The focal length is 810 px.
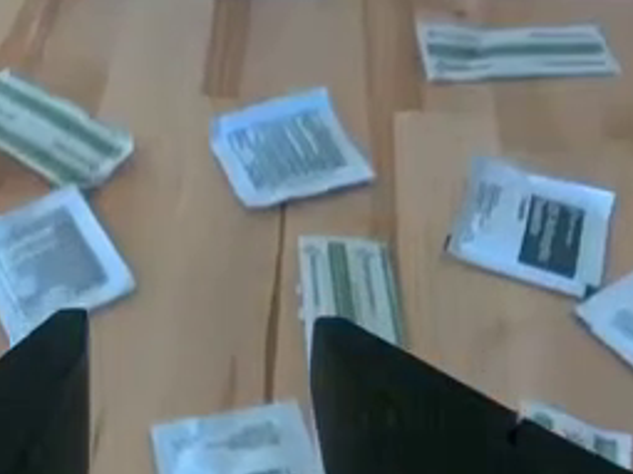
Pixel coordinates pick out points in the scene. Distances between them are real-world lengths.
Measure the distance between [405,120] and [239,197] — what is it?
0.285ft

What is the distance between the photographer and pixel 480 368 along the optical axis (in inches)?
11.65

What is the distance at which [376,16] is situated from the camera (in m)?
0.412

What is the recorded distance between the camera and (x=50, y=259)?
0.299 meters

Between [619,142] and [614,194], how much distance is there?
31mm

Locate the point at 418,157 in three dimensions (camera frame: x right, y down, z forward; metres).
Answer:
(0.040, -0.034, 0.355)

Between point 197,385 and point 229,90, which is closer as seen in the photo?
point 197,385

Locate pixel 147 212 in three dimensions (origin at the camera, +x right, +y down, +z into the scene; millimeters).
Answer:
(-69, -10, 320)

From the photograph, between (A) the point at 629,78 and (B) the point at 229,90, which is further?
(A) the point at 629,78

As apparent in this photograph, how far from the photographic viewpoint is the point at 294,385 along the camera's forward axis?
0.282 meters

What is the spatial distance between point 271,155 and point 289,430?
0.123 meters

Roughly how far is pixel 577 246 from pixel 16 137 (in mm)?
232

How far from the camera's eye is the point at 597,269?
327mm

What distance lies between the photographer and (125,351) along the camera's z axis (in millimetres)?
281

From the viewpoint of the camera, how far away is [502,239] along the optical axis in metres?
0.332

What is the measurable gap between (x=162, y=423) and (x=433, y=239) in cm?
12.9

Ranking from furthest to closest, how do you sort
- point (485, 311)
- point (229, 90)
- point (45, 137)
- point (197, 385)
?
point (229, 90) > point (45, 137) > point (485, 311) > point (197, 385)

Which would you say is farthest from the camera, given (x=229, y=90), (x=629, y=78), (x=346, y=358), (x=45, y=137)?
(x=629, y=78)

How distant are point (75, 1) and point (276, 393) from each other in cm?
24.0

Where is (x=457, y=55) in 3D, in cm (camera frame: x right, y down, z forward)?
(6.3, -8.5, 39.8)

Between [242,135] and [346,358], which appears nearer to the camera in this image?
[346,358]

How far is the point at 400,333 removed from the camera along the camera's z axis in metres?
0.300

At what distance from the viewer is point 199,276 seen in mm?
304
